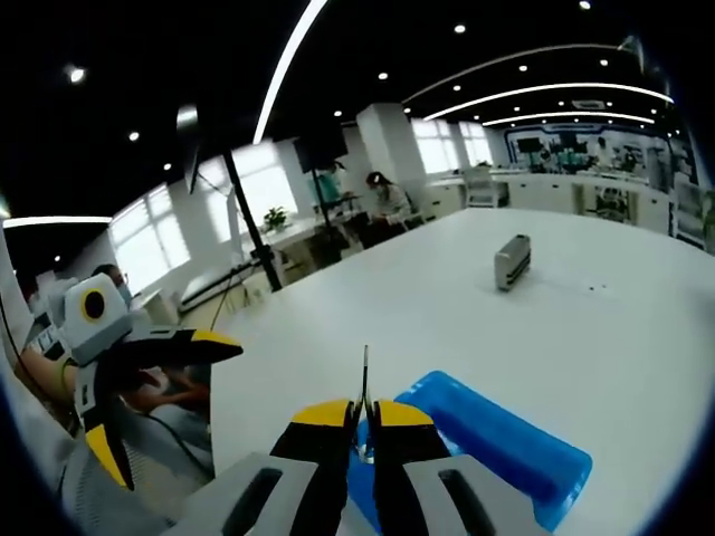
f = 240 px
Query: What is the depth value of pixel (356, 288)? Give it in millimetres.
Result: 535 mm.
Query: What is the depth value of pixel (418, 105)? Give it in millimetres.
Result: 3824 mm.
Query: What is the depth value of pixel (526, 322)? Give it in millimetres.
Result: 269 mm.
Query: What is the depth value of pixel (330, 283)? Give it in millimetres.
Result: 619 mm.
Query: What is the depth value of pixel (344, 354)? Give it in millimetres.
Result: 336 mm.
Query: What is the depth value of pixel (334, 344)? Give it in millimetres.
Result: 365 mm.
